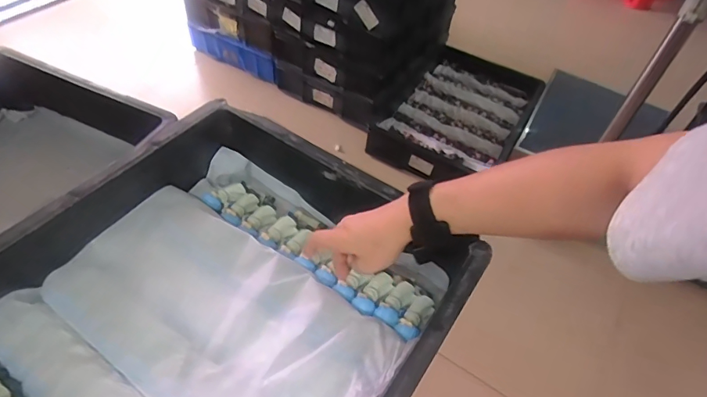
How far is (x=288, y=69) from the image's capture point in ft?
4.933

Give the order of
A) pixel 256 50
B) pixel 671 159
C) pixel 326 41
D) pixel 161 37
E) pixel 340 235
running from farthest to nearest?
pixel 161 37, pixel 256 50, pixel 326 41, pixel 340 235, pixel 671 159

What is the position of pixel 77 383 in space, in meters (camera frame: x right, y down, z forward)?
(-0.254, 0.170, 0.418)

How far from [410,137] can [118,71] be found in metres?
1.156

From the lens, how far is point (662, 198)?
242 mm

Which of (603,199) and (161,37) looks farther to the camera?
(161,37)

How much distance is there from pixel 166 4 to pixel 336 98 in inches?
34.89

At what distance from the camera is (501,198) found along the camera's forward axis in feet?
1.252

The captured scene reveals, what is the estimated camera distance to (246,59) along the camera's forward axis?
1.590 m

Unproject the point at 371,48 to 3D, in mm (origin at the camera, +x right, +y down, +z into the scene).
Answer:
(53, -434, 1317)

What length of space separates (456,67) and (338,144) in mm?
544

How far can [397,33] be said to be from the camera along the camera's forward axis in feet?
4.443

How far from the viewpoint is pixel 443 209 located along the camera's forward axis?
40.3cm

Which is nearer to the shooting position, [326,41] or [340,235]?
[340,235]

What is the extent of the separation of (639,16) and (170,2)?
2.179 meters

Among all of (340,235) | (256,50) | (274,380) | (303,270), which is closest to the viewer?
(274,380)

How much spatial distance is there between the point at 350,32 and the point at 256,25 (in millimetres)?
366

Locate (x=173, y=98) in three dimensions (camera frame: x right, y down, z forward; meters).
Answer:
(-0.639, -0.356, 1.613)

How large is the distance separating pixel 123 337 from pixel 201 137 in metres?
0.291

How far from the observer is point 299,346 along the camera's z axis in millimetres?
445

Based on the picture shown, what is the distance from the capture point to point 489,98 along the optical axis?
1543 millimetres

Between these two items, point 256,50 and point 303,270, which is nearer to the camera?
point 303,270

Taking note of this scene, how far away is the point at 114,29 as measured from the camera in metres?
1.830
